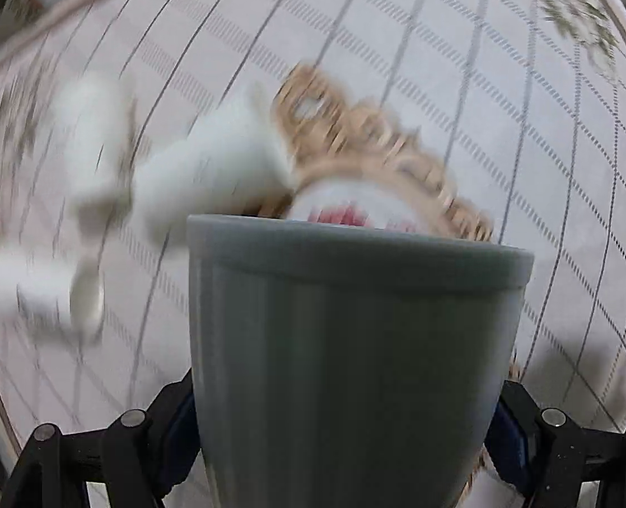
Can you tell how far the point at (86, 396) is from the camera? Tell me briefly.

About 23.6 cm.

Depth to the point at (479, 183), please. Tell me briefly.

It's about 23.1 cm away.

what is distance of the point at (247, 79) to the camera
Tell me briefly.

Maybe 24.0 cm.

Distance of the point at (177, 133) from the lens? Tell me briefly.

Looks like 24.1 cm.

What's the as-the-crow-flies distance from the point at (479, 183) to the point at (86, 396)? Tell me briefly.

roughly 37.1 cm

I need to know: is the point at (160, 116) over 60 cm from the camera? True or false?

False.

